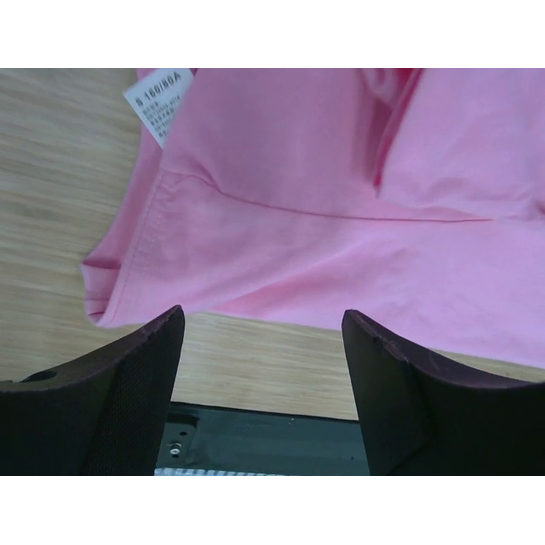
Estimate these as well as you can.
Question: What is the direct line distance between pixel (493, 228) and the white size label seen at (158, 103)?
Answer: 205 mm

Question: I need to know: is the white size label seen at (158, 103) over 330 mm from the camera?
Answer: no

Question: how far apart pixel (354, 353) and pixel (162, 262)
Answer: 127 mm

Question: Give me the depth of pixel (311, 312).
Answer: 236 mm

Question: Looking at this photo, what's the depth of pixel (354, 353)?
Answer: 130 mm

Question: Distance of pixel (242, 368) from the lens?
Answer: 265 mm

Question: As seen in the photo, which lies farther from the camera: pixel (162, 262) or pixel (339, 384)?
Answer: pixel (339, 384)

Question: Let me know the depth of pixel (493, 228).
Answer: 209 mm

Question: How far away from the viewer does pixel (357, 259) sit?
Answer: 212 mm

